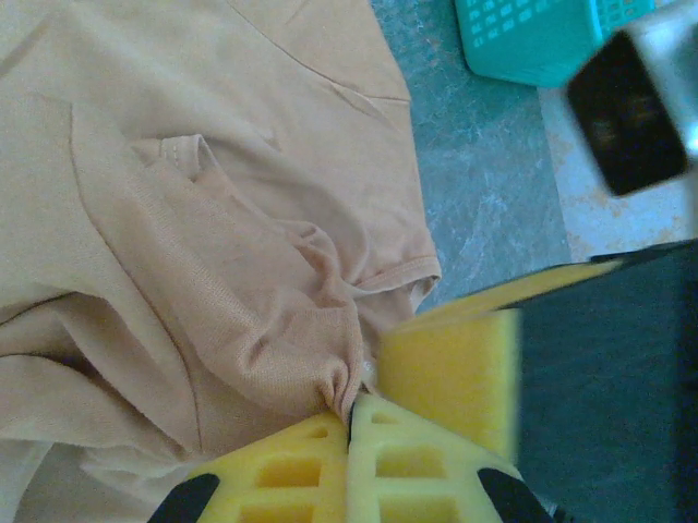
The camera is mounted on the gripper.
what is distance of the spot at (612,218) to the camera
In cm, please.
54.5
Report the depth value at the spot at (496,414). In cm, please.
8.6
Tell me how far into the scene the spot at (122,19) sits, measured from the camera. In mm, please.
166
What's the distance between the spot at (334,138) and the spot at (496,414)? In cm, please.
18.9
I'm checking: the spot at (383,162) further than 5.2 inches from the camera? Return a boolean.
True
